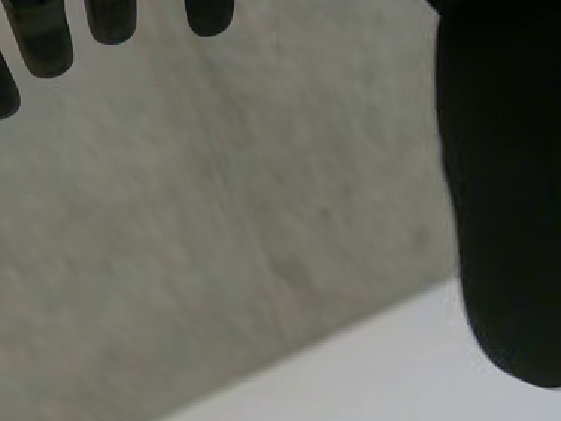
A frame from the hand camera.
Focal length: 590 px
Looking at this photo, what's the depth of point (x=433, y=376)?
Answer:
60.9 cm.
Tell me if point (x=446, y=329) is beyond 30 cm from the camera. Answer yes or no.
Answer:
yes
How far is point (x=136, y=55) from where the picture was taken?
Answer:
It's 65.5 cm away.
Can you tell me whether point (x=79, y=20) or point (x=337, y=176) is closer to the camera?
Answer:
Pretty sure it's point (x=79, y=20).
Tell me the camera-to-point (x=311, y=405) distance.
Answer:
I'd estimate 61.9 cm.
